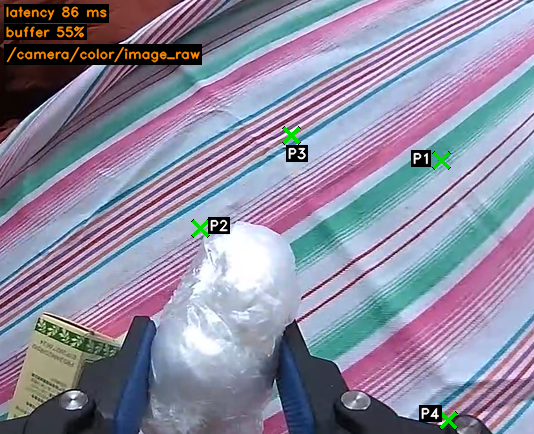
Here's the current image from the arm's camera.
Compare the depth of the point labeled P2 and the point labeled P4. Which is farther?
point labeled P2
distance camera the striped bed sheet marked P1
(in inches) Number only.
7.6
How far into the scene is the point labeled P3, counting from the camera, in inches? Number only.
8.4
